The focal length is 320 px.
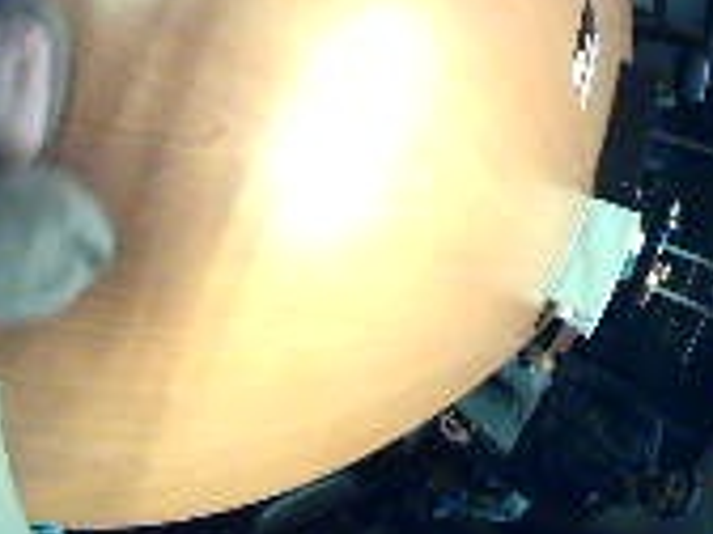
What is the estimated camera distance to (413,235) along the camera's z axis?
0.239 metres

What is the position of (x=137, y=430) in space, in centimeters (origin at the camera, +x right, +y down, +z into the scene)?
(-12.6, 10.9, 16.3)

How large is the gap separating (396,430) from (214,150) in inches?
19.73

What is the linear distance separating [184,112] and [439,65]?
6.16 inches

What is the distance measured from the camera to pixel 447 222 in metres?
0.266

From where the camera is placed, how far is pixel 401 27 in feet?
0.450

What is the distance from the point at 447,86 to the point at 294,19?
0.123 m

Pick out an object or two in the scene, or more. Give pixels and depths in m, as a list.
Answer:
- orange wooden table (341,167): 0.161 m

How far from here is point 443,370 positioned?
19.06 inches

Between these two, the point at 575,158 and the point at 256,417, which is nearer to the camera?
the point at 256,417

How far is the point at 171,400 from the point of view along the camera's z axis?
0.550ft

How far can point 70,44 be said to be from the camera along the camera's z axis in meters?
0.058

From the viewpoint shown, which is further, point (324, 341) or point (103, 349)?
point (324, 341)

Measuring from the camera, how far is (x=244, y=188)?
13.1cm

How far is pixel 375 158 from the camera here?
0.173 metres

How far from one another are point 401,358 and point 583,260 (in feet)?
2.660

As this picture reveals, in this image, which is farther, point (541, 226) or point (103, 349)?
point (541, 226)

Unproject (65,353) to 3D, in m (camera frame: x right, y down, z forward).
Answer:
(-0.129, 0.050, 0.112)
